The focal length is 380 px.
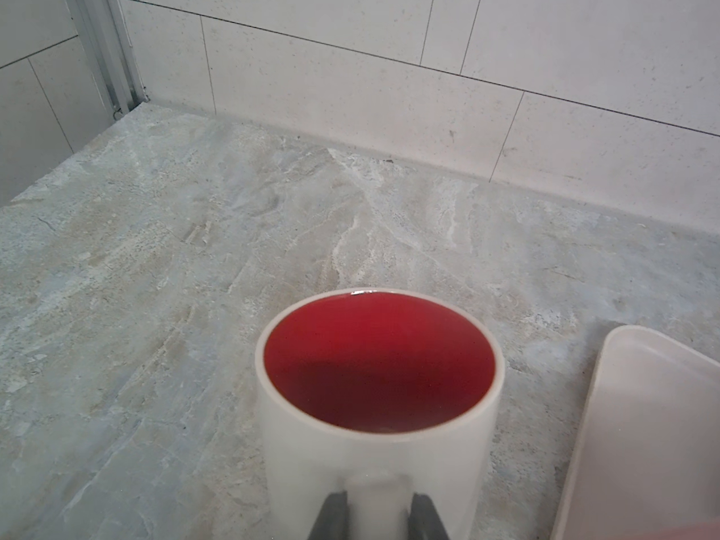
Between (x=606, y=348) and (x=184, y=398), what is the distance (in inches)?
10.24

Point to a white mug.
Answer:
(316,463)

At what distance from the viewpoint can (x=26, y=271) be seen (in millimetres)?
247

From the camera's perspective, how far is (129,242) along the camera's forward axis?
27.3 cm

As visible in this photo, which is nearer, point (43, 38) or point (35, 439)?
point (35, 439)

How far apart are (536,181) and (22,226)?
443 millimetres

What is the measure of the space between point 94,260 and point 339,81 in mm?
261

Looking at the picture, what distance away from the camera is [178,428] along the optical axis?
0.628 feet

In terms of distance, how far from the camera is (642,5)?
29.8cm

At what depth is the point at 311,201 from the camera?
0.325 metres

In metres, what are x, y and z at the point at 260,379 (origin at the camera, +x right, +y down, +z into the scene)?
(-0.028, 0.029, 0.107)

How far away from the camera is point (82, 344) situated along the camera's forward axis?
21.7cm

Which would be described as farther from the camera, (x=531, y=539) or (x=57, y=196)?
(x=57, y=196)

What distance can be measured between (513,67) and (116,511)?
1.317 feet

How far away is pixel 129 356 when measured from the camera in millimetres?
216

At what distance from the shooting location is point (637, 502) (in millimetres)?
185

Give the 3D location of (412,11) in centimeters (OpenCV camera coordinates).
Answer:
(4.5, -20.4, 33.5)

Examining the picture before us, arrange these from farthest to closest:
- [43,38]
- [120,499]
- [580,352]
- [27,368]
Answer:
1. [43,38]
2. [580,352]
3. [27,368]
4. [120,499]
